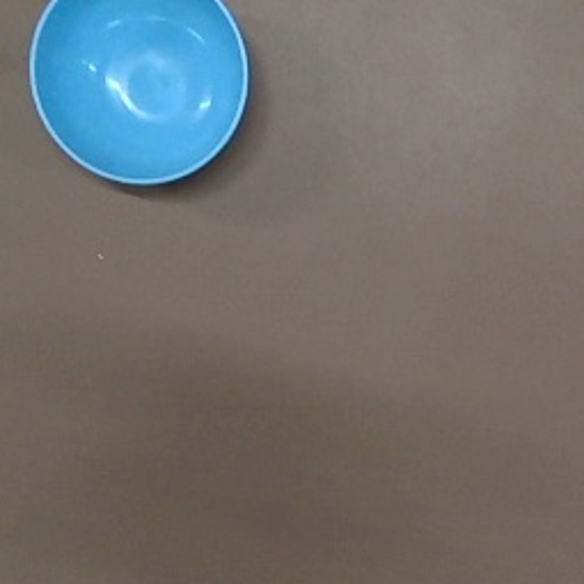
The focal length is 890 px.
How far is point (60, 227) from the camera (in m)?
0.61
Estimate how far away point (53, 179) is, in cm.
60.3
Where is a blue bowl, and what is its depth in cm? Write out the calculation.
Pixel: (140, 67)
Opposite edges: (30, 72), (246, 72)
Apparent size = 246 - 30 = 216 px
Real size ≈ 13.3 cm
Depth = focal length * real size / apparent size = 890 * 13.3 / 216 = 54.8 cm
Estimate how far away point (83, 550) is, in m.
0.65
